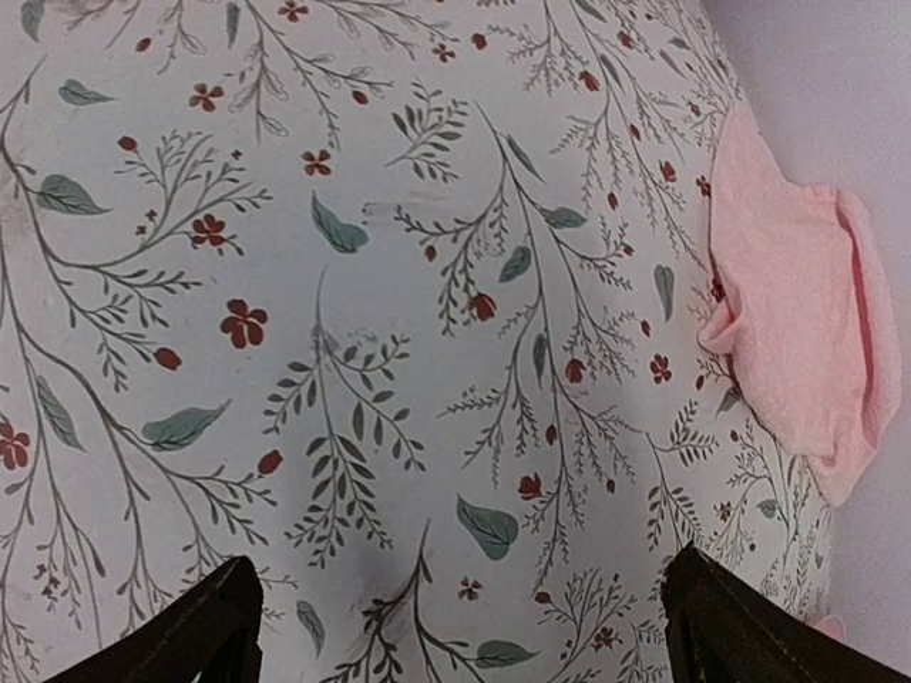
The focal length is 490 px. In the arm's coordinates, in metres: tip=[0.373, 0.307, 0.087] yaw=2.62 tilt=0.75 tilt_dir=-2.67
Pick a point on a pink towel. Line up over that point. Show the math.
Pink towel: at (804, 320)
Where the gripper would land: (364, 520)
Gap right in the picture: about 0.307 m
Gap up in the picture: about 0.090 m
Picture right, in the arm's axes = (cos(yaw), sin(yaw)) = (cos(2.62), sin(2.62)) = (-0.867, 0.498)
Picture up, in the arm's axes = (-sin(yaw), cos(yaw)) = (-0.498, -0.867)
Move = gap right * picture right + gap up * picture up = 0.307 * (-0.867, 0.498) + 0.090 * (-0.498, -0.867) = (-0.311, 0.075) m
New position = tip + move = (0.373, 0.307) + (-0.311, 0.075) = (0.062, 0.382) m
Length of the move = sqrt((-0.311)^2 + 0.075^2) = 0.320 m
Lined up already (within 0.02 m)? 0.320 >= 0.02, so no
